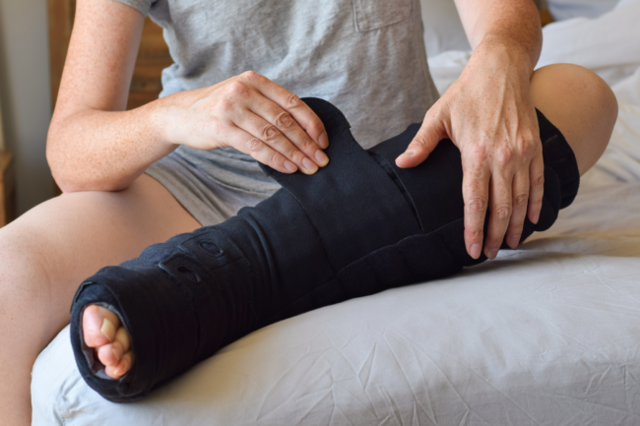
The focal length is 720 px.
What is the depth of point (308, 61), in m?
0.854
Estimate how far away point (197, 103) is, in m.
0.666
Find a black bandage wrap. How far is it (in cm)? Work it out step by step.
Pixel: (295, 252)
Edge pixels: (75, 346), (563, 142)
Apparent size = √((563 - 75)² + (346 - 142)²) = 529 px
Real size ≈ 45.0 cm
Depth = focal length × real size / apparent size = 720 × 45.0 / 529 = 61.2 cm
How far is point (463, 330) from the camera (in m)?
0.552
